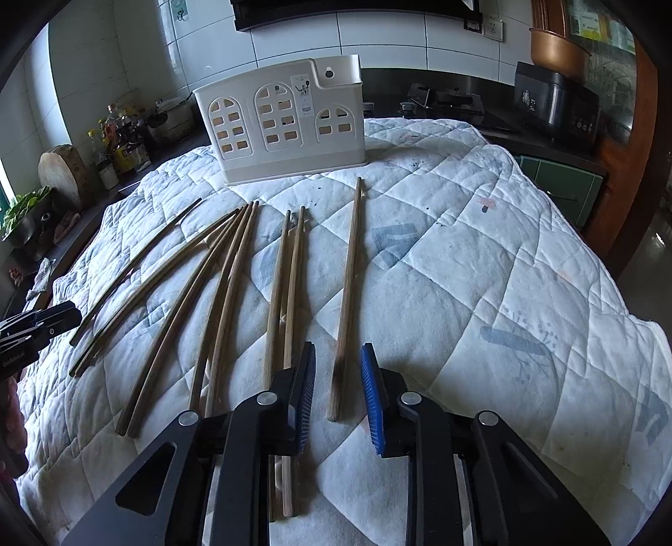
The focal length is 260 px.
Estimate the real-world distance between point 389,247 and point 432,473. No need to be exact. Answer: I get 17 cm.
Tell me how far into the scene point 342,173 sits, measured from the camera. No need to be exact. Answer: That's 29 cm.
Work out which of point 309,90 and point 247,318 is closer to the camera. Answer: The closer one is point 247,318.
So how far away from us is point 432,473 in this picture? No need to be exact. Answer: Roughly 5 cm.
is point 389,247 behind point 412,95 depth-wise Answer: nope
